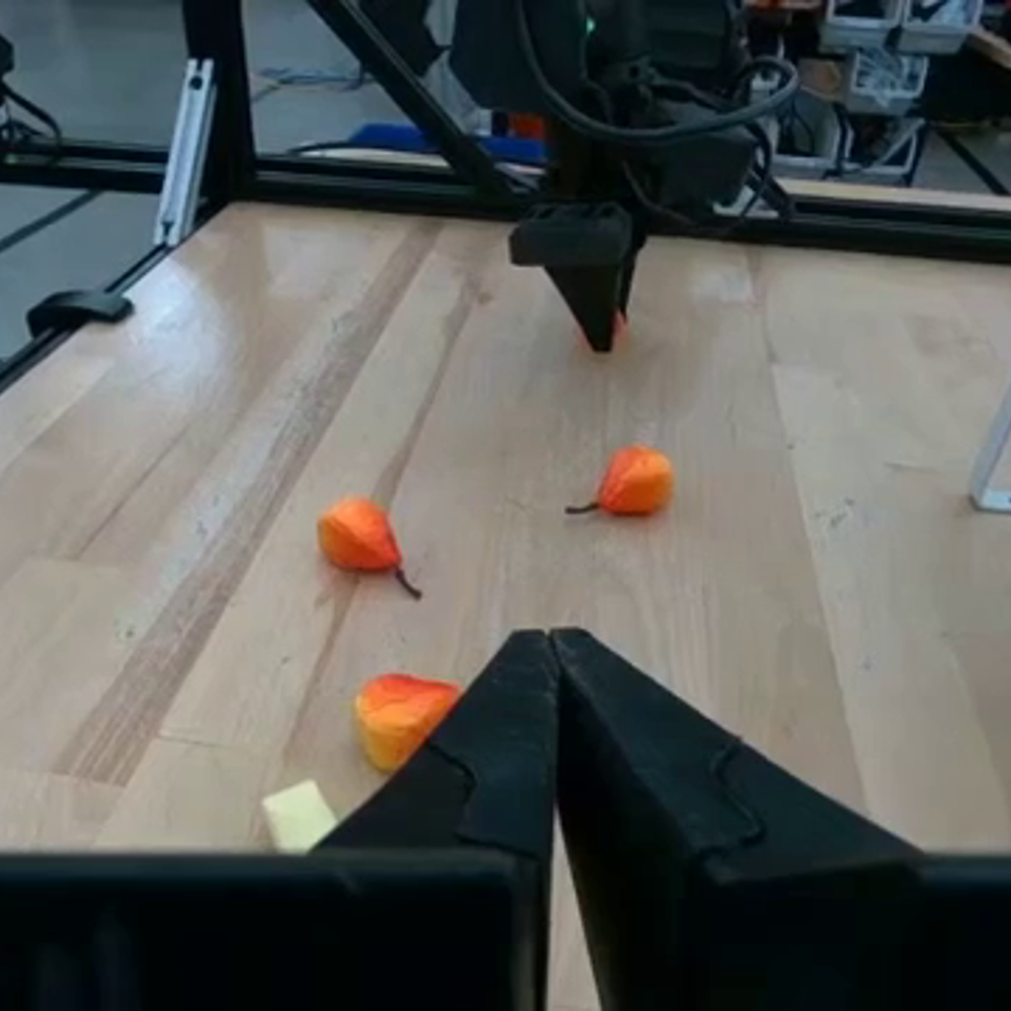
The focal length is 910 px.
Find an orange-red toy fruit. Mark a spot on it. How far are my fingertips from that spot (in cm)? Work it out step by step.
Where the fingertips would meet: pixel (545, 663), depth: about 10.9 cm
Orange-red toy fruit: pixel (405, 703), depth: about 29.2 cm
Forward = object depth - fingertip depth = 29.2 - 10.9 = 18.3 cm
Right of the fingertips: about -2.7 cm
Down from the fingertips: about 4.4 cm
Straight-line distance = sqrt(forward^2 + right^2 + down^2) = sqrt(18.3^2 + (-2.7)^2 + 4.4^2) = 19.0 cm
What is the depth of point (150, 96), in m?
3.46
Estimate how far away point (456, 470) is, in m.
0.44
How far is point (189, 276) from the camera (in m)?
0.63
